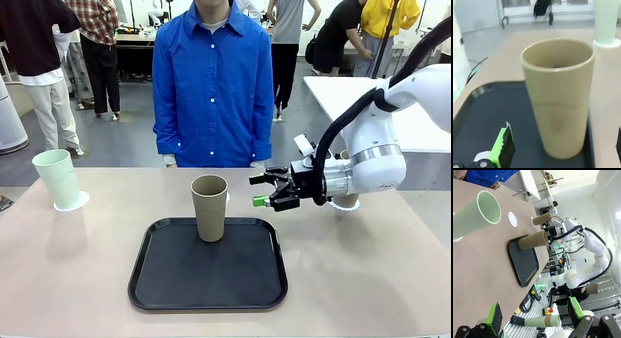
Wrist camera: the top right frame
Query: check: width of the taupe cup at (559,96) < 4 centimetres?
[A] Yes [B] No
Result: B
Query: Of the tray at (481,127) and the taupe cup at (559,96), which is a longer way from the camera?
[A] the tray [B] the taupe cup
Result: A
